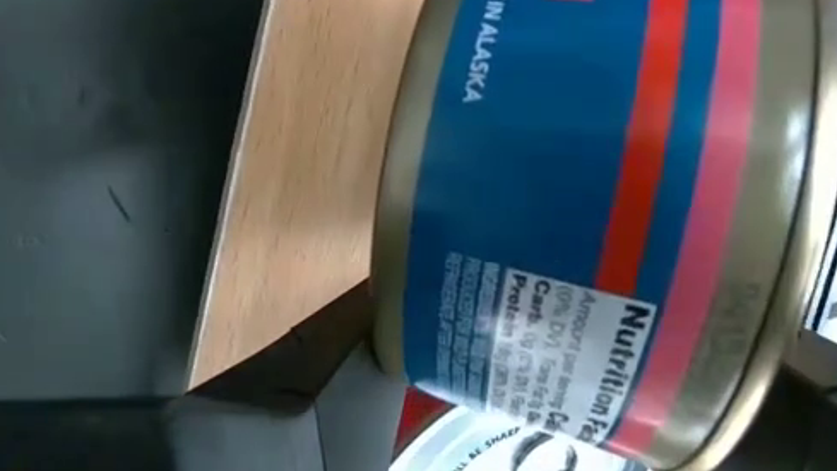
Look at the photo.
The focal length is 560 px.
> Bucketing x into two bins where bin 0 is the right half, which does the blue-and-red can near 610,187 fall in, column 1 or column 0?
Column 0.
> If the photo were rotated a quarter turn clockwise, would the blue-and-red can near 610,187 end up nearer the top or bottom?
Bottom.
